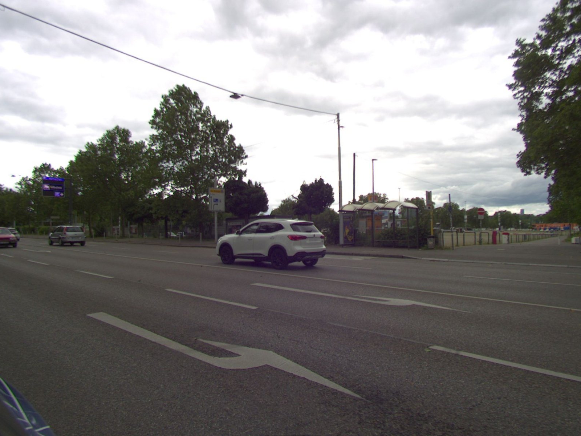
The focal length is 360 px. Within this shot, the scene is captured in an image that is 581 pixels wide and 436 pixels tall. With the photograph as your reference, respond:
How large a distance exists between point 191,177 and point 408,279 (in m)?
26.7

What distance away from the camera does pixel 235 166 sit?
35092 mm

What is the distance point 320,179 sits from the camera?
26898 mm

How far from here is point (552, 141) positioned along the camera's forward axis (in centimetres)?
1883

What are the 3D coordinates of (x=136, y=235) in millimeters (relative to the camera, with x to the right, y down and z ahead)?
(-19219, 2188, 45936)

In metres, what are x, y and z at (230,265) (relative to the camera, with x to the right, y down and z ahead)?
(-2.17, 1.68, 13.28)

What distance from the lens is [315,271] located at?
1107 centimetres

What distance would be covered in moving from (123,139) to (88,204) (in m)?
9.40

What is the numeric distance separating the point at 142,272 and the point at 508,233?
35.3 m

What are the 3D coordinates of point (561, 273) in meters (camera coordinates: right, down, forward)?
(8.19, 1.64, 10.75)

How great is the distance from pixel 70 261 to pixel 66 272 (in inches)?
186

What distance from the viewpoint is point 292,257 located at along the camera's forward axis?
11.5 m

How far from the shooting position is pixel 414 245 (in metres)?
21.6

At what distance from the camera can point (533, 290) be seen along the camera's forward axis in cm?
770

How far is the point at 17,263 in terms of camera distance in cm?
1537

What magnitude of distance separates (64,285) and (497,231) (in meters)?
33.3

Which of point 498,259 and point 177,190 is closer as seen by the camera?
point 498,259

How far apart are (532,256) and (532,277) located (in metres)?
7.30

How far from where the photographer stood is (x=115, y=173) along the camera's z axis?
43955mm

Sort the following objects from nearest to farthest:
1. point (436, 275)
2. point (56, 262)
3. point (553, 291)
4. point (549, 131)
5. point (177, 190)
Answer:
point (553, 291) < point (436, 275) < point (56, 262) < point (549, 131) < point (177, 190)

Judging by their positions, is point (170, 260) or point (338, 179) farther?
point (338, 179)

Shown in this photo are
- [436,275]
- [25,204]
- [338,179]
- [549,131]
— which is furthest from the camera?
[25,204]

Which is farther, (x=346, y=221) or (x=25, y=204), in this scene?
(x=25, y=204)
